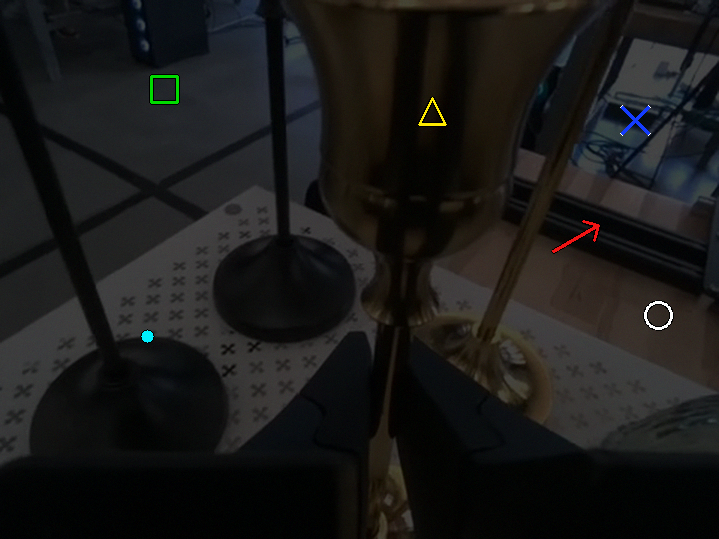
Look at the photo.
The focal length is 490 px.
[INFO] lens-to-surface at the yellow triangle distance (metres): 0.06
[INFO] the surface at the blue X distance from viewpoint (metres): 2.67
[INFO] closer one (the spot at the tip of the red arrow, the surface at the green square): spot at the tip of the red arrow
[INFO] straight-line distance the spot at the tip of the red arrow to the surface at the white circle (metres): 0.14
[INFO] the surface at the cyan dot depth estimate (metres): 0.21
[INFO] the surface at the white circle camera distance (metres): 0.49
